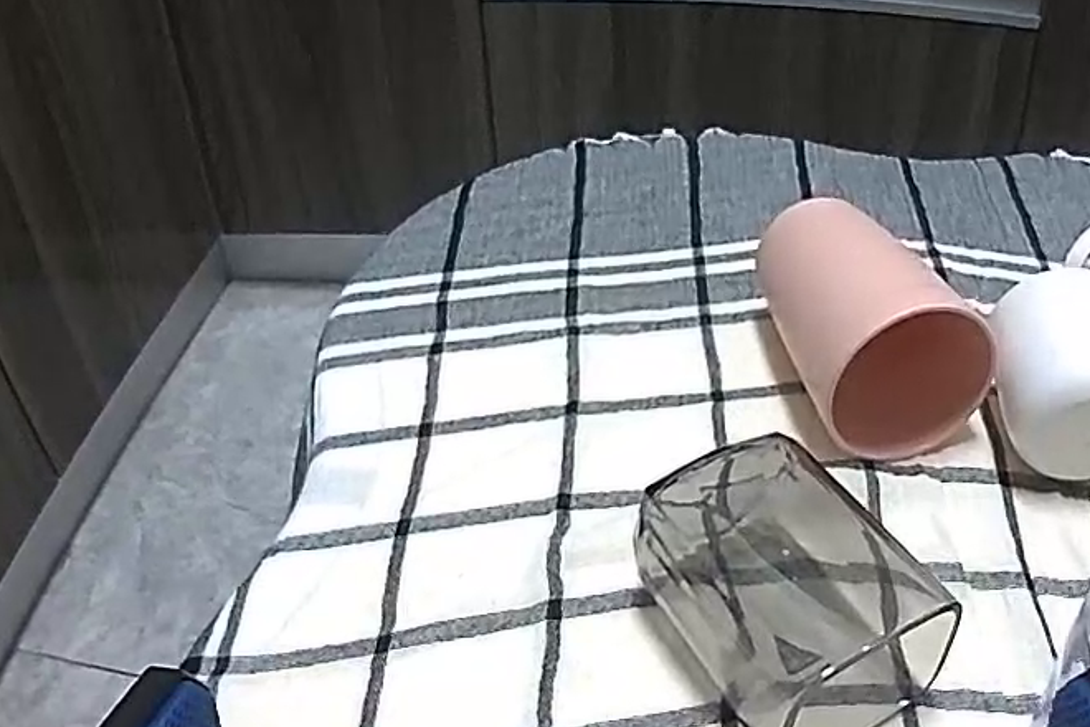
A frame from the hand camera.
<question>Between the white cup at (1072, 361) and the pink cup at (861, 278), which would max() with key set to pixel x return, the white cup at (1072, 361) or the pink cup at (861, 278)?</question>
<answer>The white cup</answer>
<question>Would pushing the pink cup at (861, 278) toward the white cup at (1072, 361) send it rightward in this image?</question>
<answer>Yes</answer>
